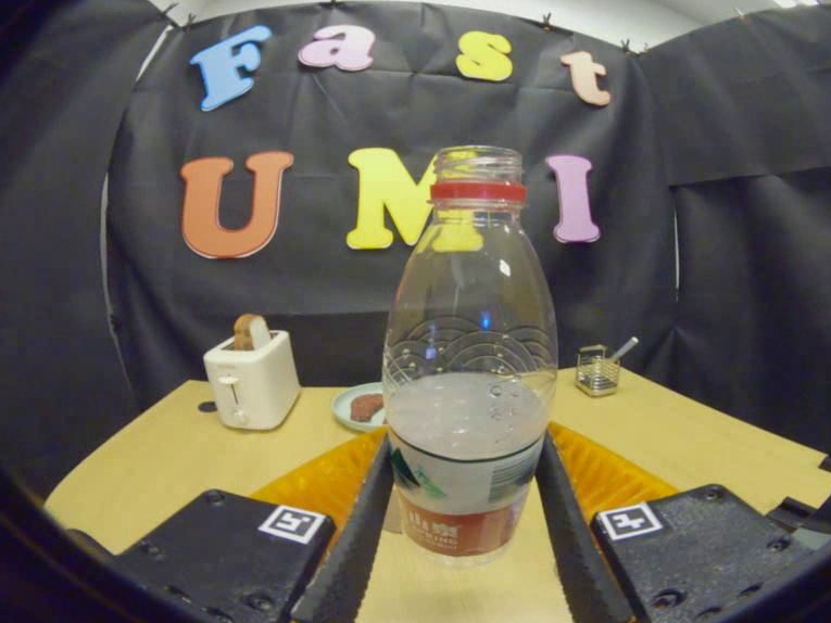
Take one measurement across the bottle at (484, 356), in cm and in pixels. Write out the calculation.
Physical span ~ 5.4 cm
Edges: (383, 356), (556, 356)
Span in the image = 556 - 383 = 173 px
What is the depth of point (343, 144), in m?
0.819
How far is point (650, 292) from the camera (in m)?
1.088
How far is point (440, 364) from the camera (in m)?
0.099
